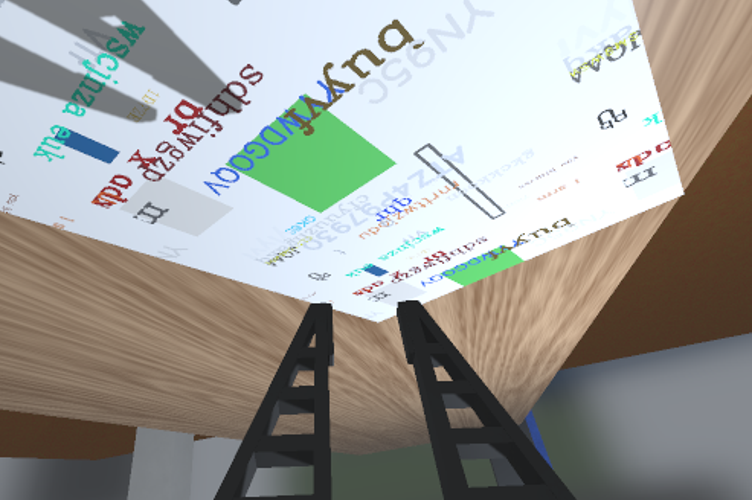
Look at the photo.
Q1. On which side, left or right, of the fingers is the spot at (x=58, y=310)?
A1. left

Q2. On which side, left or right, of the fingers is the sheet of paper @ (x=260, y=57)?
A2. left

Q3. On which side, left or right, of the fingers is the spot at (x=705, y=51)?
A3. right

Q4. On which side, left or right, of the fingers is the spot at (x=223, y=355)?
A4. left

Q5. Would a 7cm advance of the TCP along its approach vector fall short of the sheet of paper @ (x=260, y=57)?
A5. no

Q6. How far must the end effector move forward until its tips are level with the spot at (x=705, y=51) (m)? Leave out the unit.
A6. 0.06

